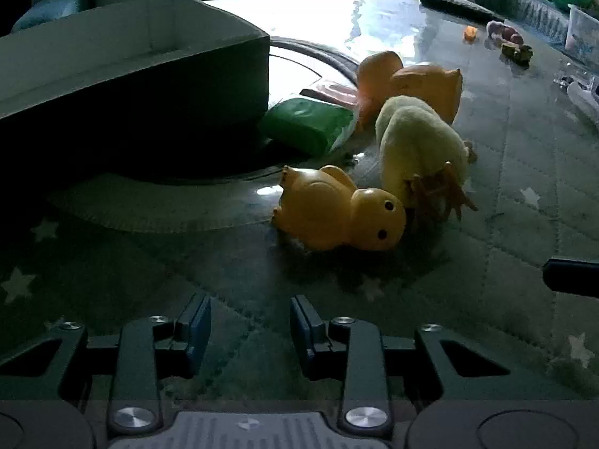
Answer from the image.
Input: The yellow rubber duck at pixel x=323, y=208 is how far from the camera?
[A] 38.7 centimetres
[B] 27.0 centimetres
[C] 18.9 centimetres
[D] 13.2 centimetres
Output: C
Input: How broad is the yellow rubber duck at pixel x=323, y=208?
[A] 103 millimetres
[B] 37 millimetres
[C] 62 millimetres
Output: B
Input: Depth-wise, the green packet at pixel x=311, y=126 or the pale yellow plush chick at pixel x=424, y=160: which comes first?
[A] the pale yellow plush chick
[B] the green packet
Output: A
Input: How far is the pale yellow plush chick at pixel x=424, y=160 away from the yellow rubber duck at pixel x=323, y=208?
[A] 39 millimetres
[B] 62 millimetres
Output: B
